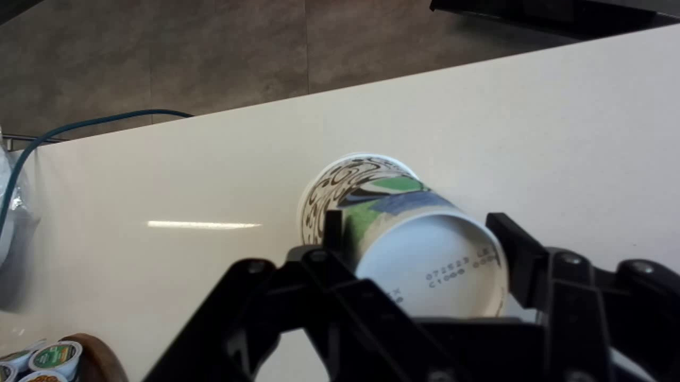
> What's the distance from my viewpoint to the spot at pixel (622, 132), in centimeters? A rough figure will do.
I'd estimate 22 centimeters.
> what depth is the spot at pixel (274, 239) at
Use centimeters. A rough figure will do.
Maybe 35 centimeters.
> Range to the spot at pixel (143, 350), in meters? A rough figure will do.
Roughly 0.46 meters from the viewpoint.
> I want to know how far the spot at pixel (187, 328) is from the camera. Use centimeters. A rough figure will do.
About 9 centimeters from the camera.
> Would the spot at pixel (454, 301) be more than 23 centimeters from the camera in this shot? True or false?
False.
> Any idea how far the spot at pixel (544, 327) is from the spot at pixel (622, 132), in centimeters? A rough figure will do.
approx 18 centimeters
